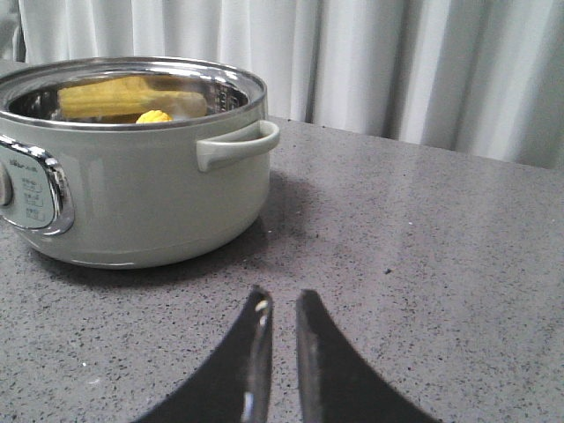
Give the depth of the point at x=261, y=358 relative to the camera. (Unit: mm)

Around 101 mm.

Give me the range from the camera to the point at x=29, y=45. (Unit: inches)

Roughly 36.9 in.

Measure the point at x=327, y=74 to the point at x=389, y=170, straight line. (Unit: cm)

approx 21.4 cm

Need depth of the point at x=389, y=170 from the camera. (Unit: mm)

Approximately 574 mm.

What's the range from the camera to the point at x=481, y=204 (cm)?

I'd estimate 50.2 cm.

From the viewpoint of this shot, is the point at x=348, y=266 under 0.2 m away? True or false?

false

